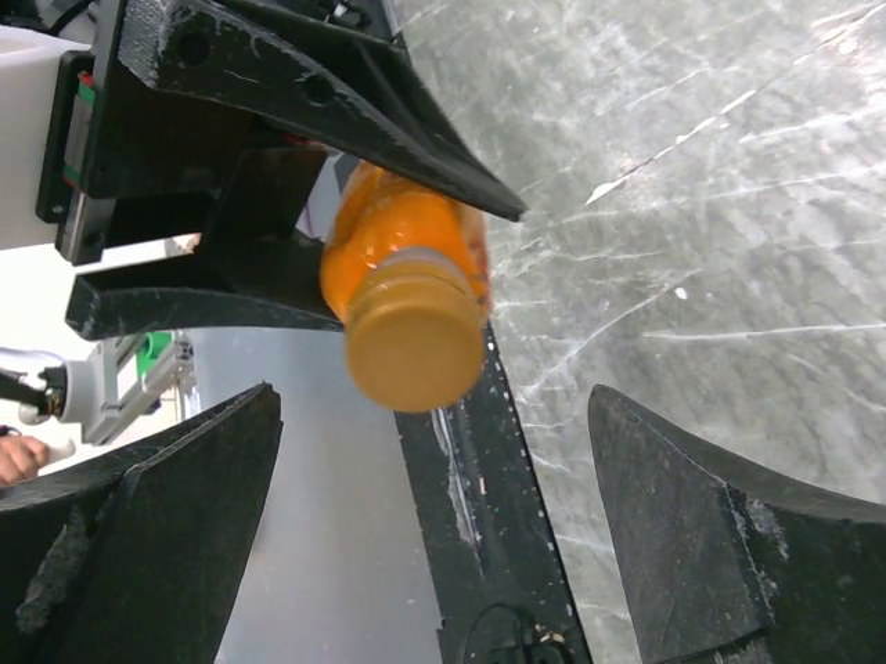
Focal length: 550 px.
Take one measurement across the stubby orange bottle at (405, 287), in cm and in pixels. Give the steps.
Physical size ≈ 5.6 cm
Edge pixels: (323, 287), (489, 287)
Apparent size = 489 − 323 = 166 px
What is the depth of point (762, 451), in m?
0.274
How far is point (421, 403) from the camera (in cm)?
16.0
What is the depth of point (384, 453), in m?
0.467
